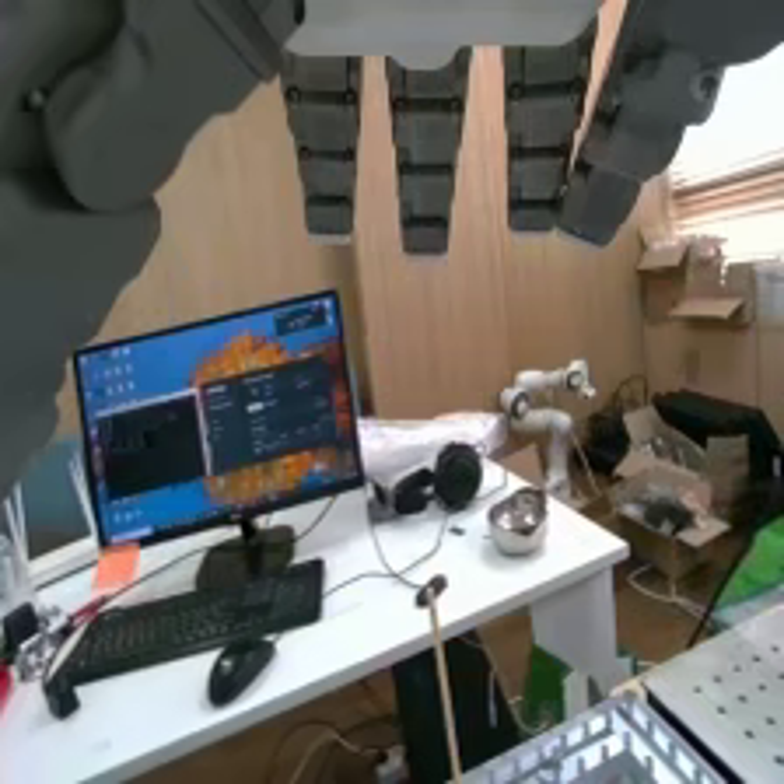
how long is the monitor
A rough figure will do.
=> Around 54cm.
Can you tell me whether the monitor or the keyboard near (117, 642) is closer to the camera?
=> The keyboard.
